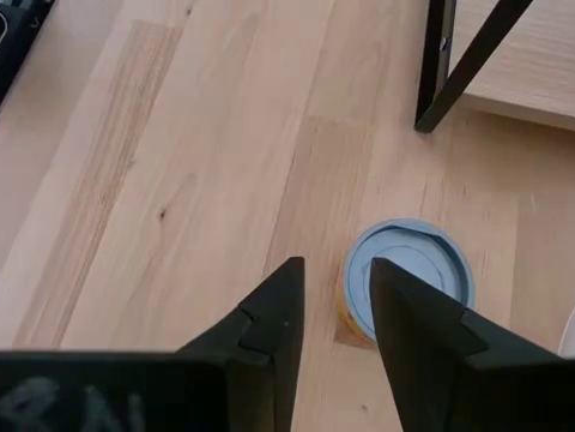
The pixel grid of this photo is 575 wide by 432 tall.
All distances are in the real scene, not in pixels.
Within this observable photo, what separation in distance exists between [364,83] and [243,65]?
81mm

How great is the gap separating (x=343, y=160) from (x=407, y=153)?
0.04 metres

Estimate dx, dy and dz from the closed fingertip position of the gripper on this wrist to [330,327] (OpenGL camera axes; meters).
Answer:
(0.010, -0.042, -0.104)

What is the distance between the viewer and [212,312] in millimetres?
213

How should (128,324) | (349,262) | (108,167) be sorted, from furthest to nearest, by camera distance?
(108,167) > (128,324) > (349,262)

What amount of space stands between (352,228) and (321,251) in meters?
0.02

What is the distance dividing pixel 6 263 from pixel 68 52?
0.14 metres

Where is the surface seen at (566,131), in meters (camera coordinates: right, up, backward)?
(0.183, 0.055, -0.250)

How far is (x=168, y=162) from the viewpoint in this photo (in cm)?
23.8

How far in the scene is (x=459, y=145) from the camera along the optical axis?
9.66 inches

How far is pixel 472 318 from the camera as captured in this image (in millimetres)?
72

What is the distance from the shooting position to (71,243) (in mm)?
223

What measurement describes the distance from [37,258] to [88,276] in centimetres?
3.1

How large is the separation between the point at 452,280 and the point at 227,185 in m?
0.14

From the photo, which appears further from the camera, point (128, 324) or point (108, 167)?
point (108, 167)

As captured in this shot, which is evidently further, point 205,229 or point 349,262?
point 205,229

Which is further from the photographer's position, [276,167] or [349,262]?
[276,167]

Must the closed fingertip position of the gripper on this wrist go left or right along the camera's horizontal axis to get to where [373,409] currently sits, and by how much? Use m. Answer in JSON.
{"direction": "right", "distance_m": 0.031}

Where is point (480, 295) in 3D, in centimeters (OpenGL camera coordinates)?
(11.0, -4.5, -21.9)

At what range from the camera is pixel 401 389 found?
84mm

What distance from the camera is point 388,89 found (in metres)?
0.26

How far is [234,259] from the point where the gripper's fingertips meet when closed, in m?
0.12

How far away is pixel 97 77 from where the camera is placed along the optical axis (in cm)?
25.4

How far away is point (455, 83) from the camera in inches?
7.57

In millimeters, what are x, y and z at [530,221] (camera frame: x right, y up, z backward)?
(147, -3, -232)

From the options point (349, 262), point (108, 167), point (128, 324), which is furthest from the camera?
point (108, 167)

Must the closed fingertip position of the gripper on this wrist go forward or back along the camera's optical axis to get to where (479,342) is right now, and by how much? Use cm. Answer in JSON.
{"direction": "back", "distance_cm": 4.6}
